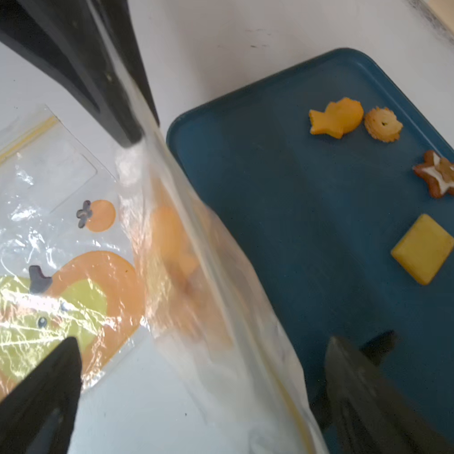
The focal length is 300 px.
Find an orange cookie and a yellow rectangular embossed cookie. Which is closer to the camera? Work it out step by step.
Orange cookie: pixel (382, 124), depth ≈ 32.4 cm
Yellow rectangular embossed cookie: pixel (421, 251), depth ≈ 27.0 cm
Comparison: 27.0 < 32.4
Closer: yellow rectangular embossed cookie
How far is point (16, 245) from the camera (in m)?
0.26
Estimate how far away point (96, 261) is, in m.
0.26
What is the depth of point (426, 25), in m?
0.41
